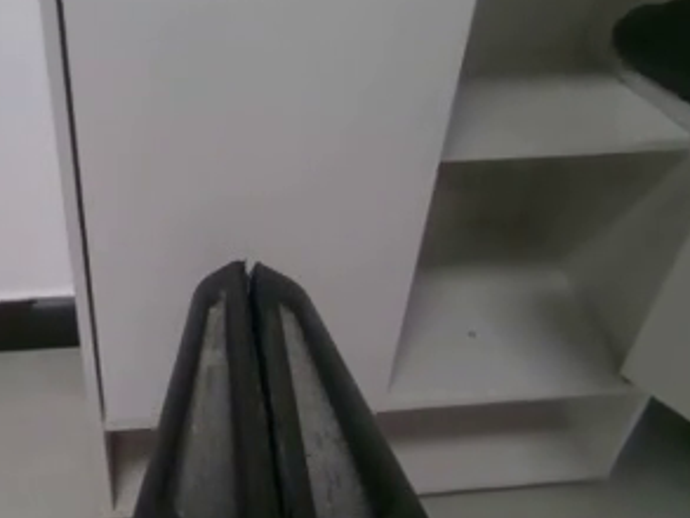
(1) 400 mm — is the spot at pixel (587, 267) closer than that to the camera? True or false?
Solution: false
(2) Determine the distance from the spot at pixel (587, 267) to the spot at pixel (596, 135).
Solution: 154 mm
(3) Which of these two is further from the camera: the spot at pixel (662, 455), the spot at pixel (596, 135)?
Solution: the spot at pixel (662, 455)
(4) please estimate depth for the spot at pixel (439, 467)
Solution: 689 mm
